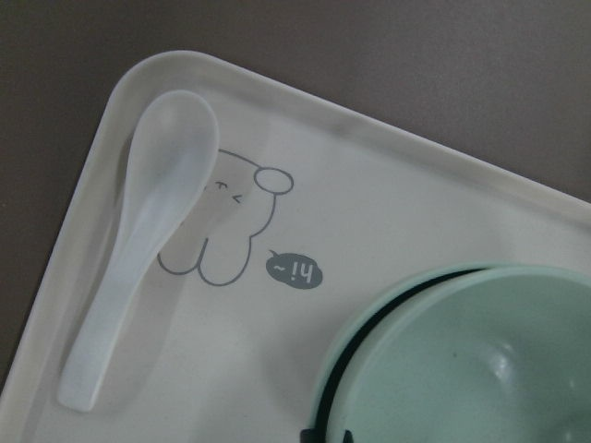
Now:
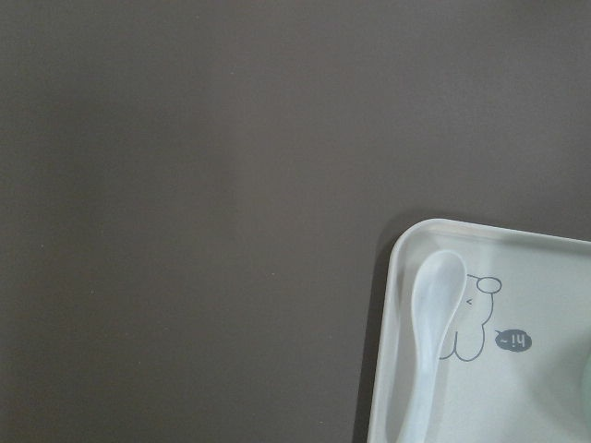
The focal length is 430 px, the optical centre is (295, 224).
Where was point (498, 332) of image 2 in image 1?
[273, 254]
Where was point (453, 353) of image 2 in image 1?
[195, 270]
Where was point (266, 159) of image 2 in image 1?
out of view
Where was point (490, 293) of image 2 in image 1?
[273, 194]
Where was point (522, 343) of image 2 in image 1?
[306, 277]
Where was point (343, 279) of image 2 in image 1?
[40, 121]
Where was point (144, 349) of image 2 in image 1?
out of view
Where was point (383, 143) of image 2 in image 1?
out of view
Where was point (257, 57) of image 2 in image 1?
out of view
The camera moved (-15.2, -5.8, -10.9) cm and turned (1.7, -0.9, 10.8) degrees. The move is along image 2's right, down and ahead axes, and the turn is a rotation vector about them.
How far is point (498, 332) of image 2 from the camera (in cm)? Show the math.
Same point in image 1: (273, 254)
Lens distortion: small
With the camera's turn undone = (273, 254) rotated by (-1.7, 0.9, -10.8) degrees = (287, 270)
Disparity in x = 287 - 498 = -211 px
Pixels from centre = 287 - 295 = -8 px
Depth = (focal length * move right - pixels from centre * move ahead) / disparity = (430 * (-15.2) - (-8) * (-10.9)) / (-211) = (-6536 - 87.2) / (-211) = -6623.2 / (-211) = 31.4 cm
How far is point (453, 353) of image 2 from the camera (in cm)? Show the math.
Same point in image 1: (195, 270)
Lens distortion: small
With the camera's turn undone = (195, 270) rotated by (-1.7, 0.9, -10.8) degrees = (213, 300)
Disparity in x = 213 - 453 = -240 px
Pixels from centre = 213 - 295 = -82 px
Depth = (focal length * move right - pixels from centre * move ahead) / disparity = (430 * (-15.2) - (-82) * (-10.9)) / (-240) = (-6536 - 893.8) / (-240) = -7429.8 / (-240) = 31.0 cm
